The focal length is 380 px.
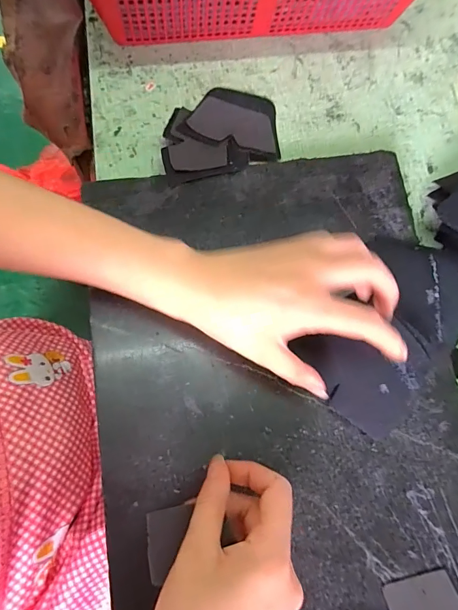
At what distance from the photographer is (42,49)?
1.374 feet

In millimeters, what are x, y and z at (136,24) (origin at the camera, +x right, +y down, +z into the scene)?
(-92, -278, 373)

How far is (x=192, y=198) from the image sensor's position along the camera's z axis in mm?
343

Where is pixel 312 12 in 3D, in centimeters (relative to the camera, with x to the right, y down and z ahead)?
(8.6, -30.1, 39.1)

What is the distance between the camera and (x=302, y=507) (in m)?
0.291

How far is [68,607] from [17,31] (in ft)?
1.969

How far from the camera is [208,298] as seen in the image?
0.821ft

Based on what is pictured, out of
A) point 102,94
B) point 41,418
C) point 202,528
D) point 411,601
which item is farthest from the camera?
point 102,94

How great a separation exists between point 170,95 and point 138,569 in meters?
0.428

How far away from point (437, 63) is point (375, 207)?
0.732 feet

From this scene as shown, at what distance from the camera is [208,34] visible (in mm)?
401

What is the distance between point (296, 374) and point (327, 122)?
0.283 metres

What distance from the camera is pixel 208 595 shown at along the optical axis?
19.6 centimetres

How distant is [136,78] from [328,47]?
0.216m

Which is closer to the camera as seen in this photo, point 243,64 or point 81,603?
point 81,603

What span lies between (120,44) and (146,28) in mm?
37

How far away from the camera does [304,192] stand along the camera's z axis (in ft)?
1.157

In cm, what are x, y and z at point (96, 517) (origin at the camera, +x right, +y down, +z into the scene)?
(-12.9, 20.7, 36.8)

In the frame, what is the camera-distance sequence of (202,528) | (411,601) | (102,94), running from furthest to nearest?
(102,94) → (411,601) → (202,528)

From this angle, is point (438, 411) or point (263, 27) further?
point (263, 27)

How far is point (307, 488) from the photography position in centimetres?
29.5

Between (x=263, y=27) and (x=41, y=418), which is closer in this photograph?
(x=41, y=418)

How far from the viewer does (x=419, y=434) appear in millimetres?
311
